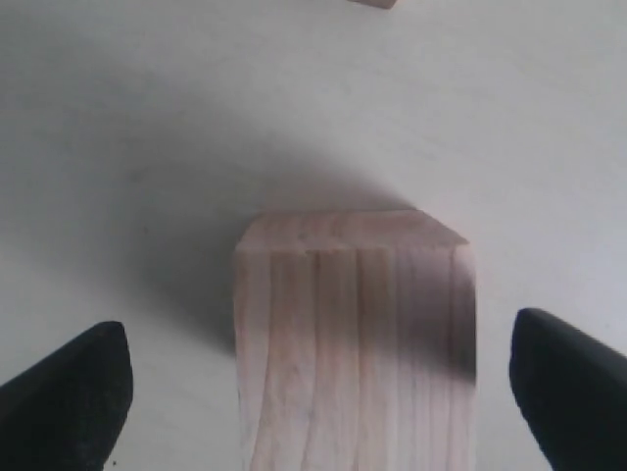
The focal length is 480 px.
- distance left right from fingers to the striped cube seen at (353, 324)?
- Roughly 9 millimetres right for the striped cube seen at (353, 324).
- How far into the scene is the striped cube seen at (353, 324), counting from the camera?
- Looks like 122 millimetres.
